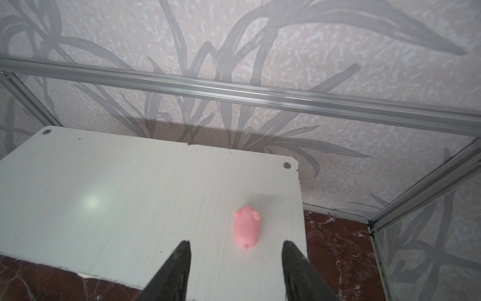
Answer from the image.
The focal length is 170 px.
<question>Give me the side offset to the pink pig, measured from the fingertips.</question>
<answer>Right by 0.014 metres</answer>
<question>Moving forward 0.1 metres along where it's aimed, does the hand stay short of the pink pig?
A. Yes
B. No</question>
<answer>B. No</answer>
